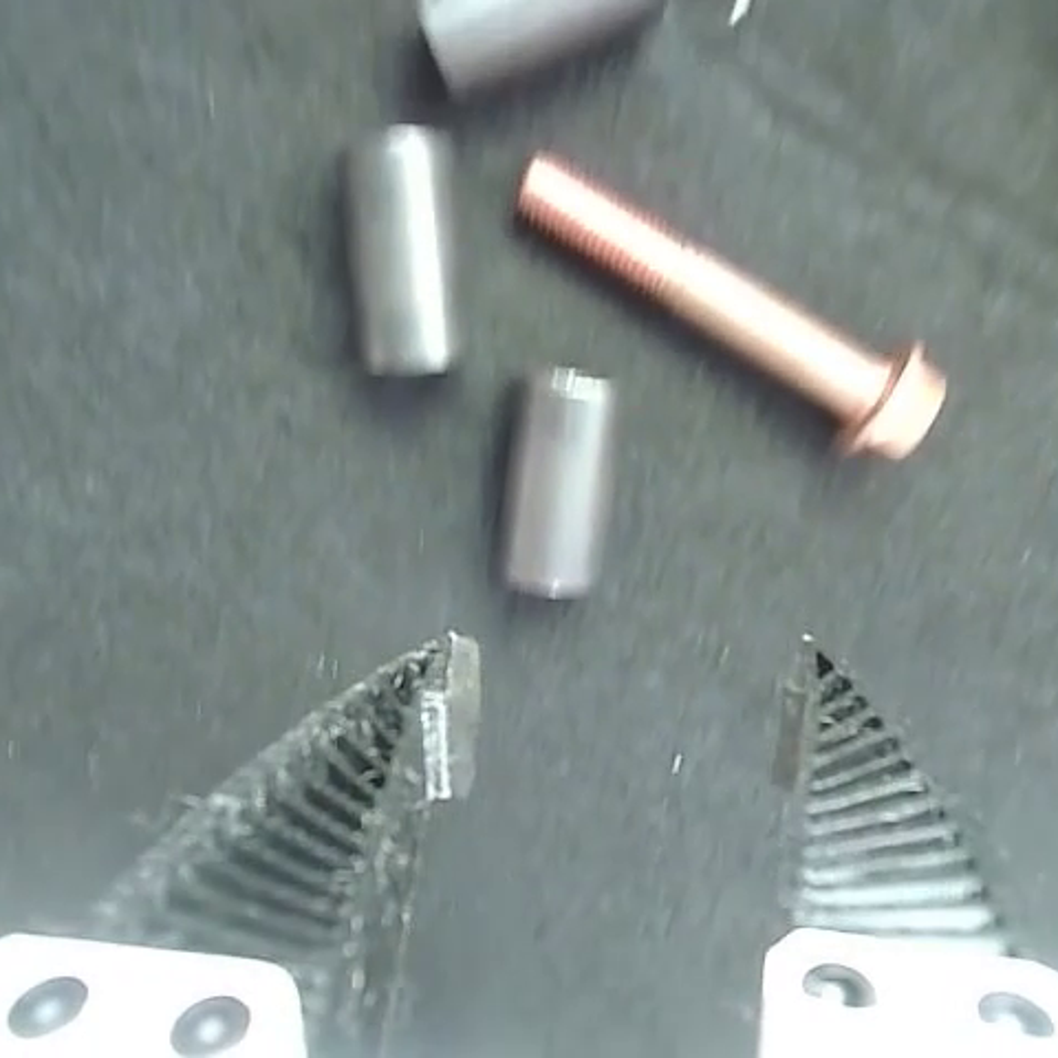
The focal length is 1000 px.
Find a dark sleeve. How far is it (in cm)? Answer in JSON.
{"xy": [558, 479], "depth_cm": 17.8}
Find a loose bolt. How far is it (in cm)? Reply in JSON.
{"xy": [735, 303], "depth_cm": 16.5}
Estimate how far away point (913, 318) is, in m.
0.175
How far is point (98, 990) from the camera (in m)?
0.074
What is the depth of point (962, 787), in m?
0.193
